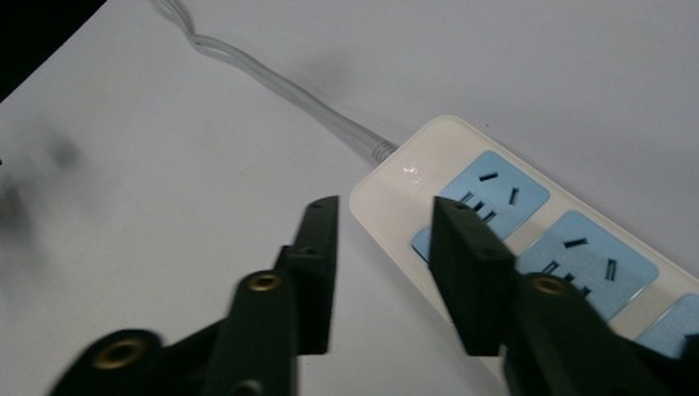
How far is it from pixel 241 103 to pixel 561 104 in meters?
0.219

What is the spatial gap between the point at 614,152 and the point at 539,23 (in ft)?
0.309

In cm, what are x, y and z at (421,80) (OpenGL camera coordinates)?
(4.6, 7.5, -22.7)

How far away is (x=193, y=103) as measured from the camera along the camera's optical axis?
1.002 ft

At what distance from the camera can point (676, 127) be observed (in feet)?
0.530

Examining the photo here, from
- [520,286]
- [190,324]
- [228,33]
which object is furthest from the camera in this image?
[228,33]

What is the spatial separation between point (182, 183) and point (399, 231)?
7.26 inches

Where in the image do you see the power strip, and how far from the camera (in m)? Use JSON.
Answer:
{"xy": [412, 177], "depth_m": 0.168}

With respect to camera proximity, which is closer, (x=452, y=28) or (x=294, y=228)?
(x=294, y=228)

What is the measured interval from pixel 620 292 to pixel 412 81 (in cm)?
16.0

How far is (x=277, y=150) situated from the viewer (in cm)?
24.5

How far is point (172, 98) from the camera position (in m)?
0.321

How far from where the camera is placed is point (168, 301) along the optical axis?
22.6cm

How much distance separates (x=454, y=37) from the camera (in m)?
0.232

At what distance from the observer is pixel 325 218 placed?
0.092 m

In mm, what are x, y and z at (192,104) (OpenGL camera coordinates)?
(-134, 79, -305)

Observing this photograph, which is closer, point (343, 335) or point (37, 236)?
point (343, 335)

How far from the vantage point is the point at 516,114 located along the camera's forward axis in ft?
0.633
